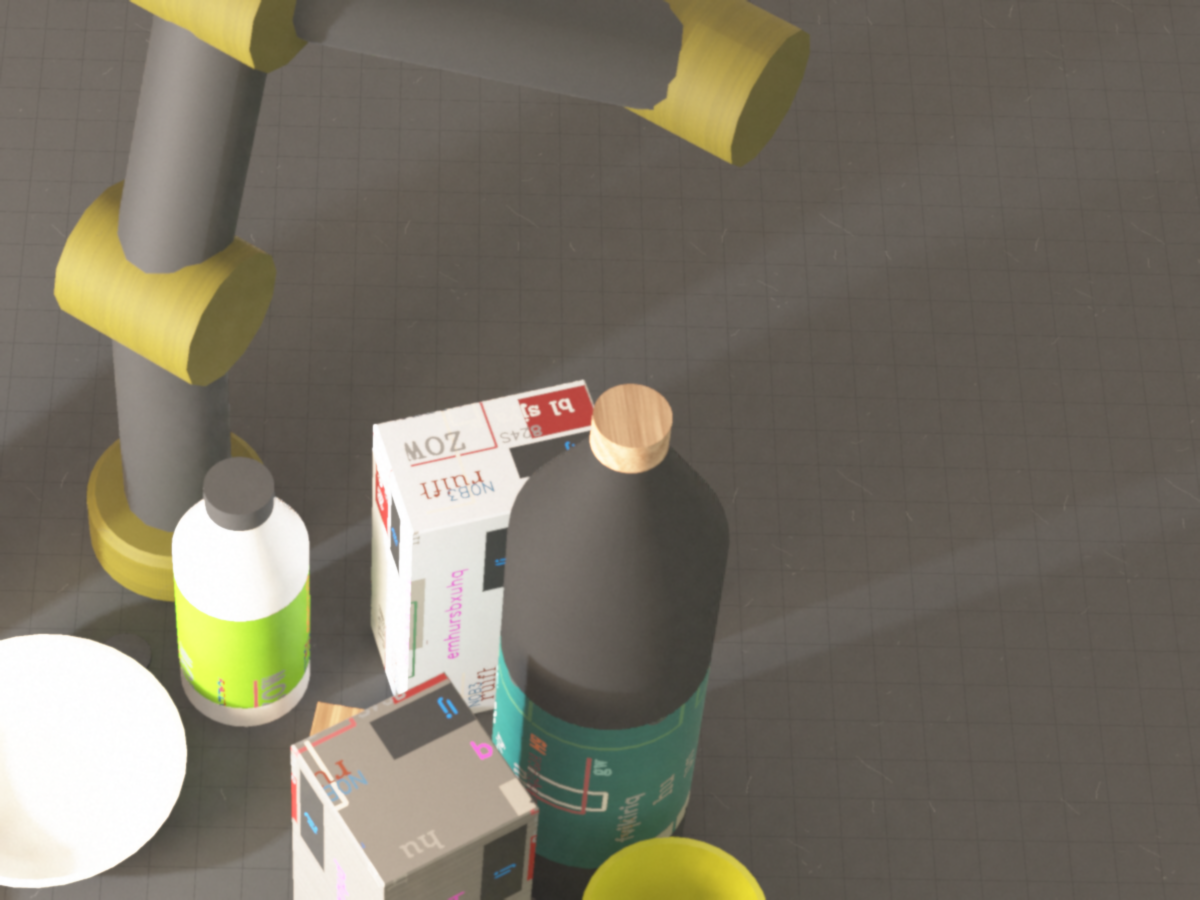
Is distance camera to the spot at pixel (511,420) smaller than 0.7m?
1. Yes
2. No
2.
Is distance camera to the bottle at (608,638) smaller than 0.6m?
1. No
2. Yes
1.
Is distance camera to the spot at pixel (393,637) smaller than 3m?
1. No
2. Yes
2.
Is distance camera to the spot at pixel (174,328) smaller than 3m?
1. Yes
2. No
1.
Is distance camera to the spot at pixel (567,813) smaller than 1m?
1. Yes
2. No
2.
